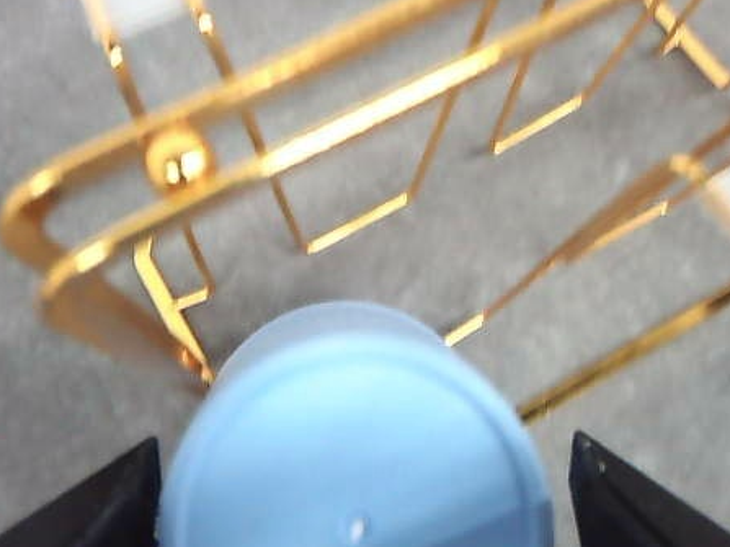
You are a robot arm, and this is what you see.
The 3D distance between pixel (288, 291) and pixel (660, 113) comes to 163 millimetres.
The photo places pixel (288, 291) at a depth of 270 millimetres.
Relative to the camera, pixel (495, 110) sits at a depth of 292 millimetres.
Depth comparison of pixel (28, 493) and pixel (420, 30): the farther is pixel (420, 30).
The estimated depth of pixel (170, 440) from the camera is 256 millimetres.
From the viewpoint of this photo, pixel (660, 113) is 295 millimetres away.
